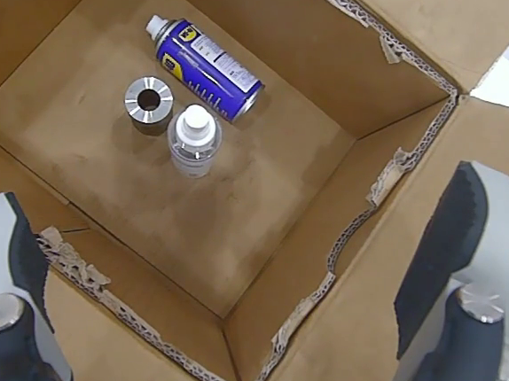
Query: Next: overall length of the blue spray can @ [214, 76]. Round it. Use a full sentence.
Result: The longest visible dimension of the blue spray can @ [214, 76] is 12 centimetres.
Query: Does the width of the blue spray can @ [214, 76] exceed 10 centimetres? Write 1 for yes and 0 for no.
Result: 0
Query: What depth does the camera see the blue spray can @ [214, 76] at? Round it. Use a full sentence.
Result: In this image, the depth of the blue spray can @ [214, 76] is roughly 36 centimetres.
